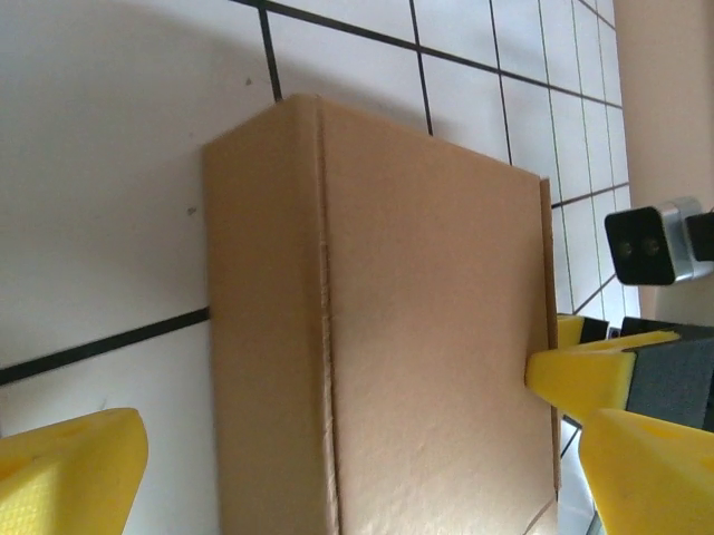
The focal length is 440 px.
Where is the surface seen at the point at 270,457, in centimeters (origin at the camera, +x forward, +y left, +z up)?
(11.6, 2.2, -4.9)

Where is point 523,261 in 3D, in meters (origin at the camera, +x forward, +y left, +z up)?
(0.189, -0.072, 0.004)

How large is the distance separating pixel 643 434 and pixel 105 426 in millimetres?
97

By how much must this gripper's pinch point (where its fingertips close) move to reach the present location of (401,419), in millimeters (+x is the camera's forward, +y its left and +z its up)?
(28, -11, -7)

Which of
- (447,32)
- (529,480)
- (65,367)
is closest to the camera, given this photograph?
(65,367)

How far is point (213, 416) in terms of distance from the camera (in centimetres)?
13.5

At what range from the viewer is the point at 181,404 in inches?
5.02

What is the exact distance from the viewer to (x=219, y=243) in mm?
130

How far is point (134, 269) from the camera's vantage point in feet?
0.391

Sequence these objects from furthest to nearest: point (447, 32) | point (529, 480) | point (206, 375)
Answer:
point (447, 32) > point (529, 480) > point (206, 375)

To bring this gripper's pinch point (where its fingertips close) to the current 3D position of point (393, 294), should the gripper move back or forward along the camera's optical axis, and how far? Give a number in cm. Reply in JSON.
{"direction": "forward", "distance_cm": 2.9}

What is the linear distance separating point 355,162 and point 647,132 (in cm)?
65.1

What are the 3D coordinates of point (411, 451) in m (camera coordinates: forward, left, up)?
(0.125, -0.016, -0.052)

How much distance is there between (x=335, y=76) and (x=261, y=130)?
0.259ft

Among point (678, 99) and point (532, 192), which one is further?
point (678, 99)

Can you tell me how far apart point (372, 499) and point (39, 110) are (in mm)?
125

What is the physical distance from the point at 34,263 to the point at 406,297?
0.094 meters

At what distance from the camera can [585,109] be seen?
0.451 metres

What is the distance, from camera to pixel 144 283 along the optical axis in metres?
0.121

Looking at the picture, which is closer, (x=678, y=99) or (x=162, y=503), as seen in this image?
(x=162, y=503)

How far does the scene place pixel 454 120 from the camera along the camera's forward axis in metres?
0.251

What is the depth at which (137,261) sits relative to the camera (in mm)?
120

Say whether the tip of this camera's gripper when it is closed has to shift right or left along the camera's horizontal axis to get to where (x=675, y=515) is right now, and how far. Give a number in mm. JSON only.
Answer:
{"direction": "right", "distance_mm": 48}

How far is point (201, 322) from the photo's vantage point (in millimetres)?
133

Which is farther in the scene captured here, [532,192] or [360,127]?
[532,192]

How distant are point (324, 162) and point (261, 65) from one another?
0.069 m

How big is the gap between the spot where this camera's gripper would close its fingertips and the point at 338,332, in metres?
0.024
